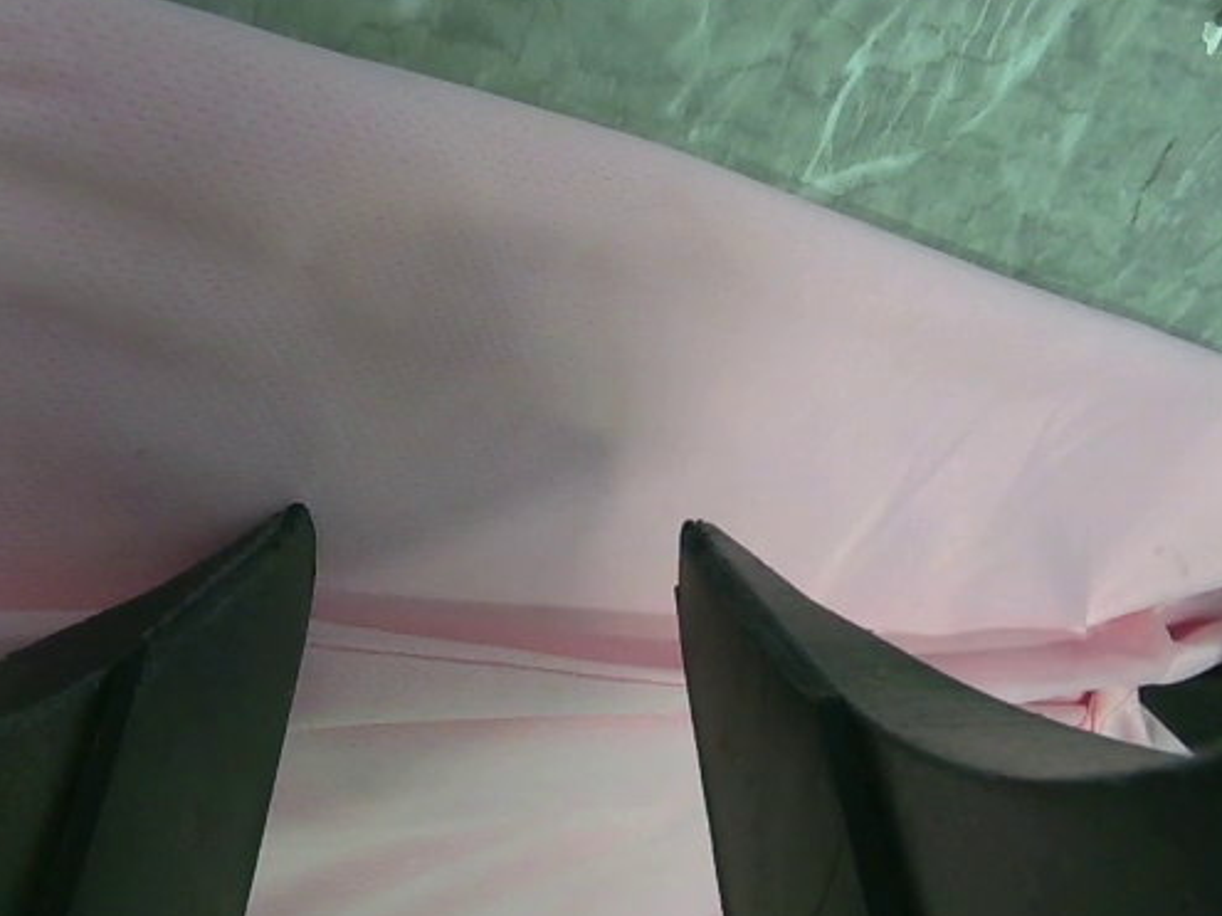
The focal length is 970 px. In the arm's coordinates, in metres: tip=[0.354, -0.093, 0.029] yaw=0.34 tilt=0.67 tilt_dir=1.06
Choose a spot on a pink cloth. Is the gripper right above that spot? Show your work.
Pink cloth: pixel (119, 270)
Spot straight below the gripper: (442, 488)
Error right in the picture ≈ -0.044 m
Error up in the picture ≈ 0.044 m
Picture right, in the arm's axes = (cos(yaw), sin(yaw)) = (cos(0.34), sin(0.34)) = (0.943, 0.333)
Picture up, in the arm's axes = (-sin(yaw), cos(yaw)) = (-0.333, 0.943)
Move = error right × picture right + error up × picture up = -0.044 × (0.943, 0.333) + 0.044 × (-0.333, 0.943) = (-0.056, 0.027) m
New position = tip + move = (0.354, -0.093) + (-0.056, 0.027) = (0.298, -0.066) m
Distance to move = √((-0.056)² + 0.027²) = 0.062 m
Lined up (within 0.02 m)? 0.062 ≥ 0.02, so no
